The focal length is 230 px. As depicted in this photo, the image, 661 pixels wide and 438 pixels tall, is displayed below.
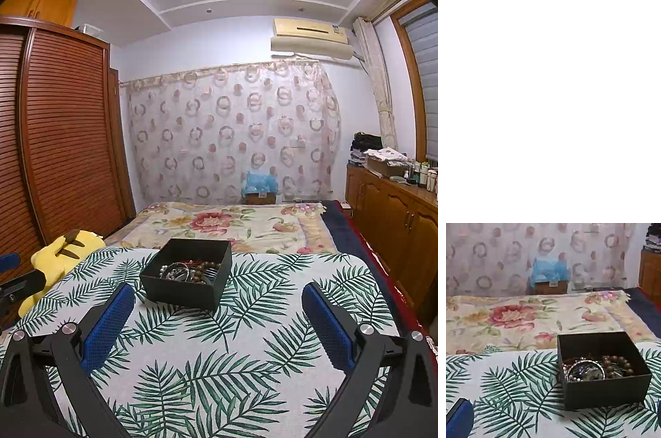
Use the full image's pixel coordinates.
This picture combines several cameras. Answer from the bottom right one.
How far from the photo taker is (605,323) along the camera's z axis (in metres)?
1.194

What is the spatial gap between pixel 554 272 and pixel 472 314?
106.7 cm

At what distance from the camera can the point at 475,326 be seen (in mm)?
1171

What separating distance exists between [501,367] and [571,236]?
6.381ft

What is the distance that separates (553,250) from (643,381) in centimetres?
200.8

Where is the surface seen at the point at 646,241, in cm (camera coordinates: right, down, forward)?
(97.3, -95.3, 216.0)

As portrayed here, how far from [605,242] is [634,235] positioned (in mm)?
351

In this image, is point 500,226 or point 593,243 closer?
point 500,226

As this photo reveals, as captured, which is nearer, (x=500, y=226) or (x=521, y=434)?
(x=521, y=434)

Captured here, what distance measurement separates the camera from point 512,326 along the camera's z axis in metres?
1.178

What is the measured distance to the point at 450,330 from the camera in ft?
3.585

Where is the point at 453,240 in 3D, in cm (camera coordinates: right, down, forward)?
(-94.1, -84.4, 189.0)

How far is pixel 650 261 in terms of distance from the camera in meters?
2.097

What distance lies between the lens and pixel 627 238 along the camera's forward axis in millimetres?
2121

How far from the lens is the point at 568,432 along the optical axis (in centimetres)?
28.8

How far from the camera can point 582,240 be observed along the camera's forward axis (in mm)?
2103

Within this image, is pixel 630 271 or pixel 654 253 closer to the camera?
pixel 654 253
